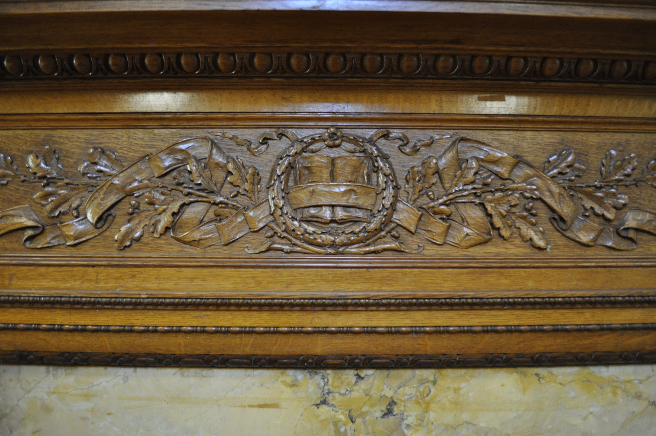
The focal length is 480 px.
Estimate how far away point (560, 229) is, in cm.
85.7
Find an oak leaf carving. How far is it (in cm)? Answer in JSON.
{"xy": [501, 211], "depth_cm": 85.7}
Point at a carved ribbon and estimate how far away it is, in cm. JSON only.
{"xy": [190, 213], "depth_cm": 85.6}
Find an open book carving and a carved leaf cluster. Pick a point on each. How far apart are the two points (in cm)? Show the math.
Open book carving: pixel (333, 188), depth ≈ 84.3 cm
Carved leaf cluster: pixel (62, 199), depth ≈ 86.3 cm
Difference in the image plane ≈ 48.8 cm
Depth difference = 86.3 - 84.3 = 2.0 cm
Total distance = sqrt(difference in the image plane^2 + depth difference^2) = sqrt(48.8^2 + 2.0^2) = 48.8 cm
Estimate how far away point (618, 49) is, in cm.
82.0
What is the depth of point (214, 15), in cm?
74.8
